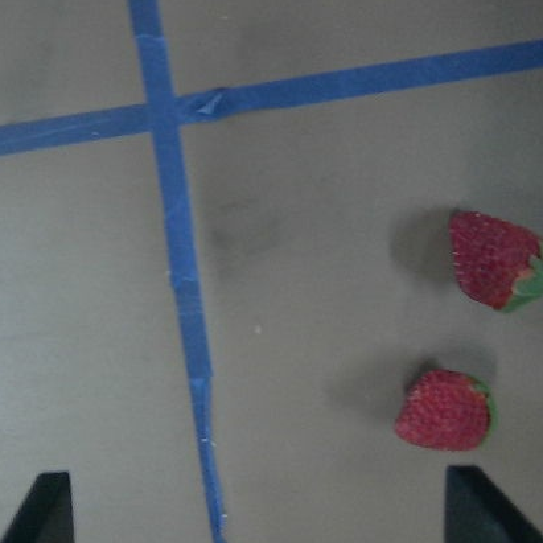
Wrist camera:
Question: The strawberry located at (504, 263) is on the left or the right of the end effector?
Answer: right

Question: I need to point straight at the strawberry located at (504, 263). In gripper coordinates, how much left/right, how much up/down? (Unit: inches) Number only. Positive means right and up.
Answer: (3.5, 2.0)

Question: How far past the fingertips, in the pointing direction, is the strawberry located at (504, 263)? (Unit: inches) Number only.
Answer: 2.2

